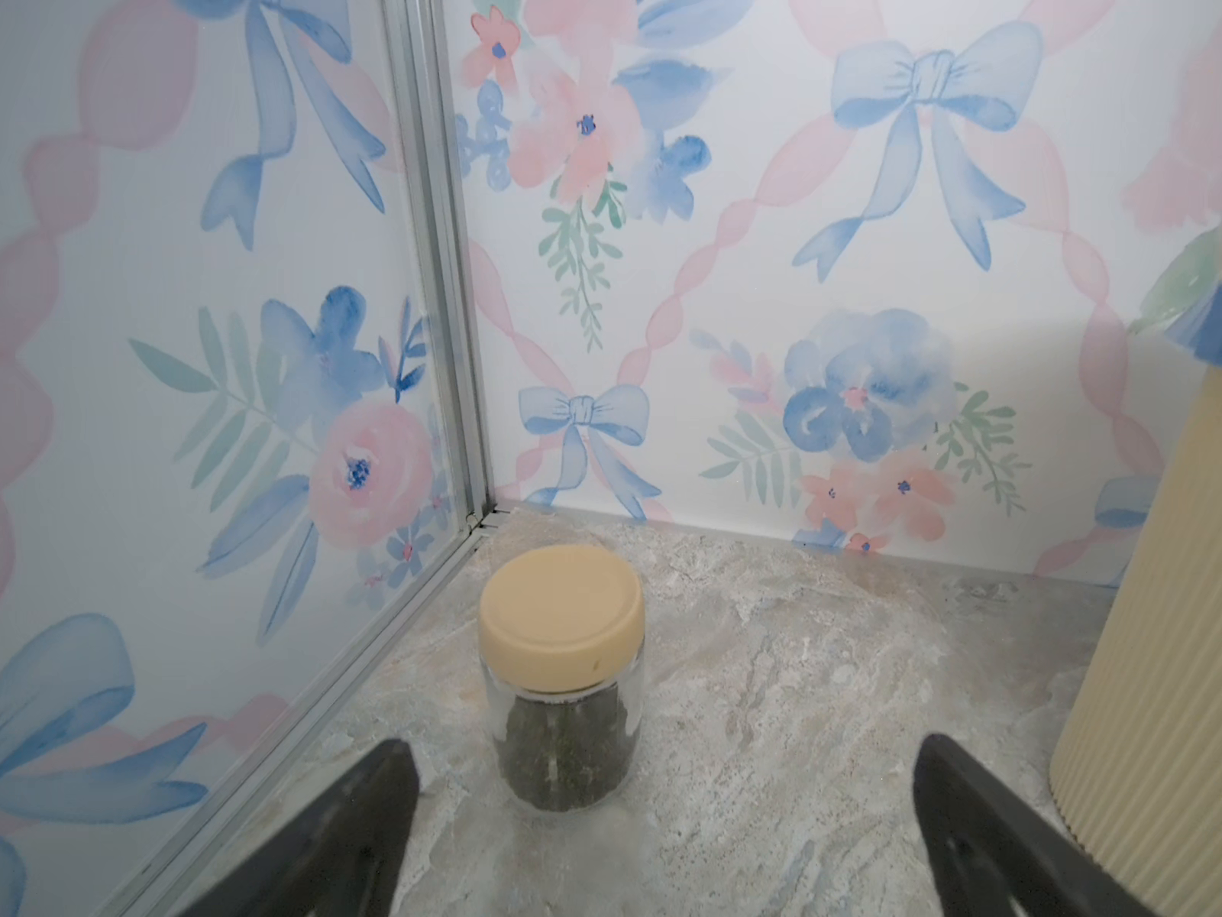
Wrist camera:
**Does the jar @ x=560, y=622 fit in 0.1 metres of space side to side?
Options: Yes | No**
Yes

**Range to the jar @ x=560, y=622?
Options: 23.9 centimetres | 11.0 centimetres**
23.9 centimetres

